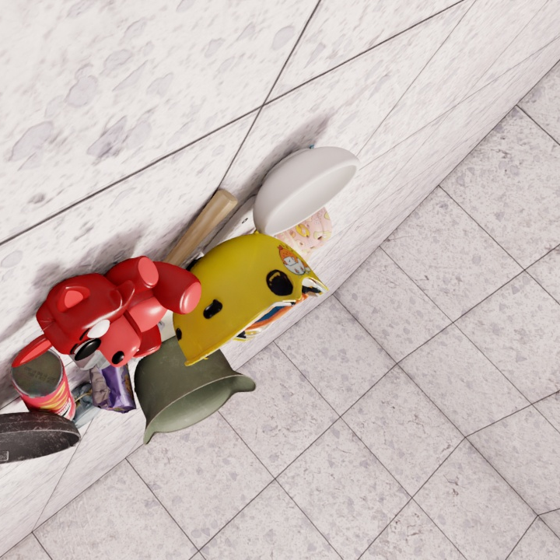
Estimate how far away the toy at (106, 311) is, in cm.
84.1
